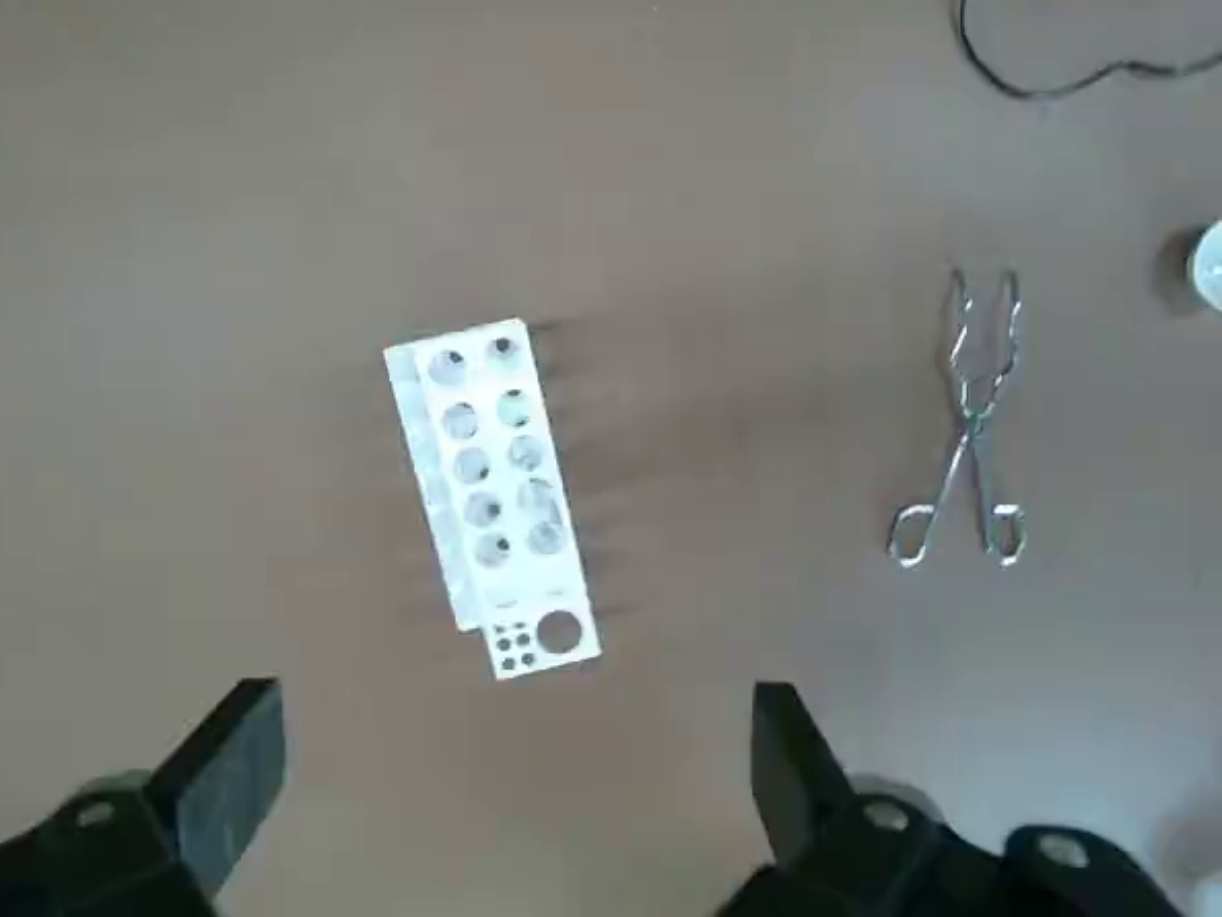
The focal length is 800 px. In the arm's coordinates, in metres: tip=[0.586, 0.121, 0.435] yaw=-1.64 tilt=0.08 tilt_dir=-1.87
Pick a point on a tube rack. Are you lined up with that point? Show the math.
Tube rack: at (489, 497)
Where the gripper would land: (516, 435)
Gap right in the picture: about -0.017 m
Gap up in the picture: about -0.038 m
Picture right, in the arm's axes = (cos(yaw), sin(yaw)) = (cos(-1.64), sin(-1.64)) = (-0.069, -0.998)
Picture up, in the arm's axes = (-sin(yaw), cos(yaw)) = (0.998, -0.069)
Move = gap right * picture right + gap up * picture up = -0.017 * (-0.069, -0.998) + (-0.038) * (0.998, -0.069) = (-0.037, 0.020) m
Target = tip + move = (0.586, 0.121) + (-0.037, 0.020) = (0.549, 0.141) m
Distance to move = sqrt((-0.037)^2 + 0.020^2) = 0.042 m
Lined up (within 0.02 m)? 0.042 >= 0.02, so no
